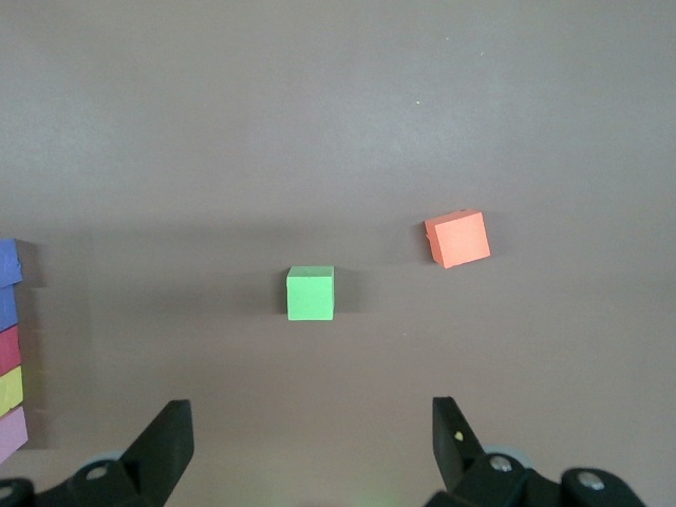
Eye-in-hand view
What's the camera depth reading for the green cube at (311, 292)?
21.0 inches.

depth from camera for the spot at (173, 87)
21.0 inches.

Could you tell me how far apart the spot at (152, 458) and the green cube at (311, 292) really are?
16.4 inches.

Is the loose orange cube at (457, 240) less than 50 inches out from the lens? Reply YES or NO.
YES.

